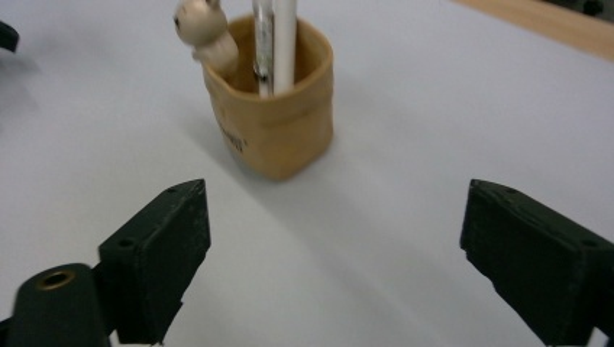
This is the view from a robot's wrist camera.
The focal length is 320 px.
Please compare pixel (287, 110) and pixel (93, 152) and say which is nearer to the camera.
pixel (287, 110)
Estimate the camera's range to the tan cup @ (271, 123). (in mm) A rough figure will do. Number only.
166
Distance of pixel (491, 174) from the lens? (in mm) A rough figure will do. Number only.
210
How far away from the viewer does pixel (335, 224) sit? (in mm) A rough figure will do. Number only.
196
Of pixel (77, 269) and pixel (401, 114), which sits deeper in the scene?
pixel (401, 114)
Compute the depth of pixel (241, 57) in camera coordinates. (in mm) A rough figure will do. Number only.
193
